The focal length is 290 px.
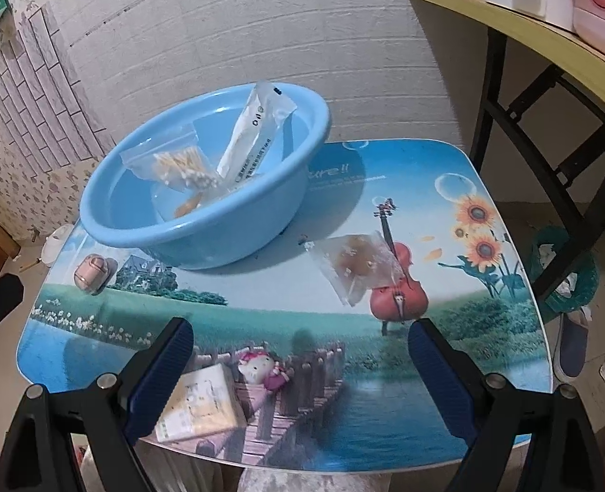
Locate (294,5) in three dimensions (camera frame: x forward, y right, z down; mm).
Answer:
(462, -16, -509)

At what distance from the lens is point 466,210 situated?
261 mm

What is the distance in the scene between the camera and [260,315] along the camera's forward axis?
227 millimetres

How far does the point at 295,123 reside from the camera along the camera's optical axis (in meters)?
0.293

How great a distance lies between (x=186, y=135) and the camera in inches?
10.53

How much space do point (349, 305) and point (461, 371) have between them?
0.488 feet

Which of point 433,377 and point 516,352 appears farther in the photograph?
point 516,352

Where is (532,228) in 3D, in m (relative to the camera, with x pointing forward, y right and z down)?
(0.790, 0.813, -0.055)

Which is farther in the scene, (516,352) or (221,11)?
(221,11)

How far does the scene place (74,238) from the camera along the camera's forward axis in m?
0.353

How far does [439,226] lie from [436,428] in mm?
179

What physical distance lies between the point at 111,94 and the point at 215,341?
81.3 cm

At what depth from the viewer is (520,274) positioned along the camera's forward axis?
0.668 ft

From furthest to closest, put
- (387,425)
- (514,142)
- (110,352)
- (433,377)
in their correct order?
(514,142)
(110,352)
(387,425)
(433,377)

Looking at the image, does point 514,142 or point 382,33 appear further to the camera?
point 382,33

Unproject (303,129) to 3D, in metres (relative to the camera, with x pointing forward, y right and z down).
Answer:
(0.277, 0.001, -0.117)

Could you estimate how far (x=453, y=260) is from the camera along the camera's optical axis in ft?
0.750

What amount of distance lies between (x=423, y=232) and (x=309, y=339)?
0.141 meters

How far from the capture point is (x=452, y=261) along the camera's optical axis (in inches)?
8.98

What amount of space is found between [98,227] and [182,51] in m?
0.599

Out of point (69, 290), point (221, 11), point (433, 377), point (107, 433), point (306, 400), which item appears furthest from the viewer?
point (221, 11)

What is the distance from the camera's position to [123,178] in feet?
0.926

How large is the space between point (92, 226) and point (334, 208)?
22.6 cm
